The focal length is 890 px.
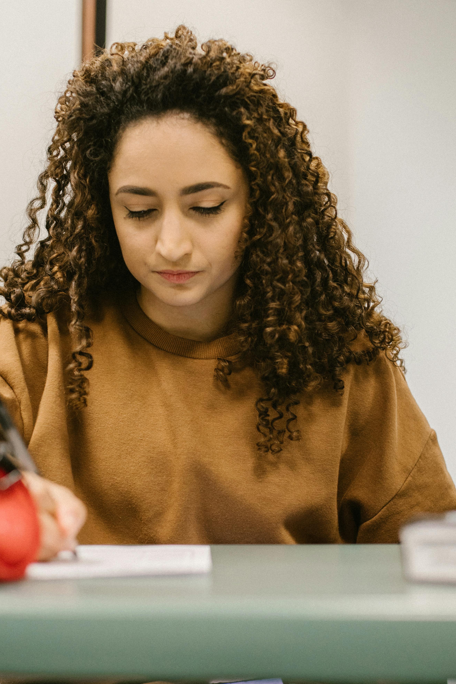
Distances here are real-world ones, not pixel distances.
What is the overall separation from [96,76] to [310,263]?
368 millimetres

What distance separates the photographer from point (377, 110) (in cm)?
281

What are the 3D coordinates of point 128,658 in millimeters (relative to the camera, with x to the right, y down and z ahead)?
(-47, 151, 419)

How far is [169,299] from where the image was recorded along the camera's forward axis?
1.07 m

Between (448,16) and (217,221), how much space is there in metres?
2.32

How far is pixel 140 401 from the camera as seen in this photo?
3.51 ft

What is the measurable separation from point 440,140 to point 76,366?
225 cm

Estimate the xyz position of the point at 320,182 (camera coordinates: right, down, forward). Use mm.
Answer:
(123, -214, 1213)

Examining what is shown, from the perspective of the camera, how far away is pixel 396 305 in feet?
9.22

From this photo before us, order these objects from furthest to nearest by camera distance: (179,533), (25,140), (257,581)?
(25,140), (179,533), (257,581)

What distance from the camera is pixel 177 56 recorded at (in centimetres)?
110

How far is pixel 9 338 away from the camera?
1063 millimetres

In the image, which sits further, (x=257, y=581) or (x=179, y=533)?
(x=179, y=533)

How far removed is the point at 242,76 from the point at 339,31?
68.1 inches

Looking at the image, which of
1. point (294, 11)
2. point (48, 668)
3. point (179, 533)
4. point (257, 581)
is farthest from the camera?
point (294, 11)

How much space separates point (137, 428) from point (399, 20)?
7.40 feet

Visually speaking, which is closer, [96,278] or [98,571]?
[98,571]

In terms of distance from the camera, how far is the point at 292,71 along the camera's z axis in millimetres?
2552

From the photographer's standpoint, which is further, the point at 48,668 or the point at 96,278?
the point at 96,278

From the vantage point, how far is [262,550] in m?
0.74

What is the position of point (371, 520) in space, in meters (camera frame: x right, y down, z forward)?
(0.17, 0.21, 1.05)

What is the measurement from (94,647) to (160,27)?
2049mm

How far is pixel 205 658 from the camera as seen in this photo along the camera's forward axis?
1.38 ft
